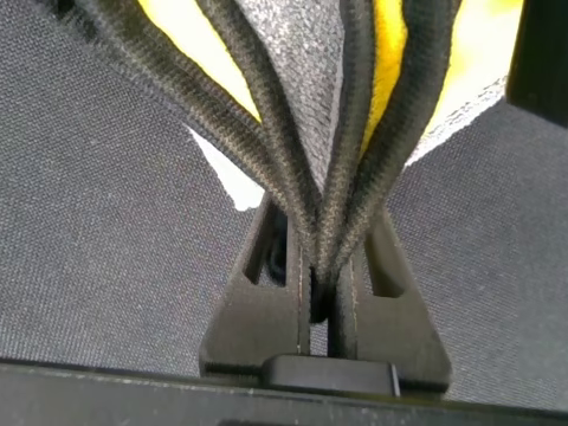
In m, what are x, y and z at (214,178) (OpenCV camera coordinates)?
(-0.027, -0.014, 0.150)

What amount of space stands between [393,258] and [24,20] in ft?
0.483

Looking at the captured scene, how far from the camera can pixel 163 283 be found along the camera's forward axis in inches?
6.18

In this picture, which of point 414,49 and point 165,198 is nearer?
point 414,49

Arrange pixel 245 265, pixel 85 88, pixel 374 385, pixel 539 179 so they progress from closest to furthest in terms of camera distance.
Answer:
pixel 374 385 → pixel 245 265 → pixel 85 88 → pixel 539 179

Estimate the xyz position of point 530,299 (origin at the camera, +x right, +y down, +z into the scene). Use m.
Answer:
(0.120, 0.042, 0.184)

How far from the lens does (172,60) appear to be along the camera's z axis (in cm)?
9.1

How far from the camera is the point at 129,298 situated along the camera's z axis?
156 mm

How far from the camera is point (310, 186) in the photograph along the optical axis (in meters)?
0.090

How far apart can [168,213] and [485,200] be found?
137 mm

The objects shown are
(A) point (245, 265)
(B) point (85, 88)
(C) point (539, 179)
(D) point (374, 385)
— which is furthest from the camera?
(C) point (539, 179)

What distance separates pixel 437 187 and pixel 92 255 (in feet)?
0.477

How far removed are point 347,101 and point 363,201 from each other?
2.4 cm

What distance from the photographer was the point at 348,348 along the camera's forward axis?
77 millimetres

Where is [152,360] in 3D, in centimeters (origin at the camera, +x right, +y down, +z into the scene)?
(-5.6, 6.3, 16.3)

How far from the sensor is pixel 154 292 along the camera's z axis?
15.7 cm

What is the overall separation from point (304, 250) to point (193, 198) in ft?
0.245

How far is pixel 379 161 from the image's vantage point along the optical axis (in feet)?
0.287

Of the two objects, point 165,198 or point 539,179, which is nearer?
point 165,198

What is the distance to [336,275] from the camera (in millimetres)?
90

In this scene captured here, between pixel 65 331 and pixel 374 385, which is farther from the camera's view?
pixel 65 331

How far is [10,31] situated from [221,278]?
0.118 meters

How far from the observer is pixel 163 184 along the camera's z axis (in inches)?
5.87
